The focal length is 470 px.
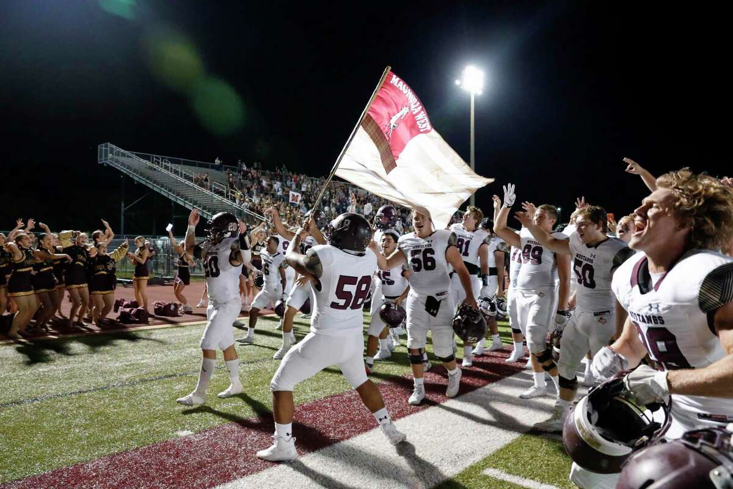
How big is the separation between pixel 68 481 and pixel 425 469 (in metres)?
2.78

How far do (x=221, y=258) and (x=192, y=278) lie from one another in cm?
1739

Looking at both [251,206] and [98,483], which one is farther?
[251,206]

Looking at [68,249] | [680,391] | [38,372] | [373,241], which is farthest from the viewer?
[68,249]

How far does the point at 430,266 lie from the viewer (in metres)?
5.73

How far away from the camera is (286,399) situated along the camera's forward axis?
12.9ft

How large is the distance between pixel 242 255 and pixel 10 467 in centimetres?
288

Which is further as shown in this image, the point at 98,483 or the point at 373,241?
the point at 373,241

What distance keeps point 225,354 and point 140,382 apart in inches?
60.8

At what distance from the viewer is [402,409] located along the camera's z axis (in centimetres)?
532

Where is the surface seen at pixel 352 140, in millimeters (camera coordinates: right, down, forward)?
(-154, -1167, 5258)

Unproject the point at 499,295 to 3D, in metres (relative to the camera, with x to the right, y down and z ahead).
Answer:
(2.53, 0.97, 8.88)

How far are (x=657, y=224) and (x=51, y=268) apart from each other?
10656 millimetres

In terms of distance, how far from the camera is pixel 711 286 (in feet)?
6.17

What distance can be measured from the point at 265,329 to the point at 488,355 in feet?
15.9

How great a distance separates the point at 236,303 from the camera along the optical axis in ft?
18.5

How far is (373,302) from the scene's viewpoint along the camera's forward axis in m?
8.46

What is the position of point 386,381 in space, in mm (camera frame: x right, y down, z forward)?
(274, 1886, 6480)

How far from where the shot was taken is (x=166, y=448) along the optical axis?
4203 mm

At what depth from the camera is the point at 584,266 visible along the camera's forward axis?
15.4 feet

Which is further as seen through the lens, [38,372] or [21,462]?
[38,372]

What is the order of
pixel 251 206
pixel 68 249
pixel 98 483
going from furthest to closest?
pixel 251 206 → pixel 68 249 → pixel 98 483

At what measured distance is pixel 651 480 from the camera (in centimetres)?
153
